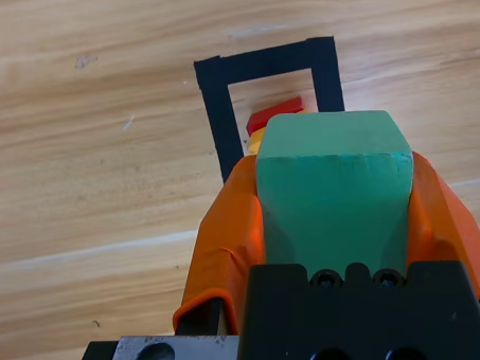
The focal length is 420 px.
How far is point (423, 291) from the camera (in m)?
0.071
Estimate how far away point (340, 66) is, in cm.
30.5
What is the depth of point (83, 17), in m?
0.291
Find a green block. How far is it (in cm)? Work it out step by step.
Pixel: (333, 169)
Opposite edges: (259, 193), (409, 193)
Apparent size = 409 − 259 = 150 px
Actual size ≈ 4.0 cm
Distance = focal length × actual size / apparent size = 420 × 4.0 / 150 = 11.2 cm
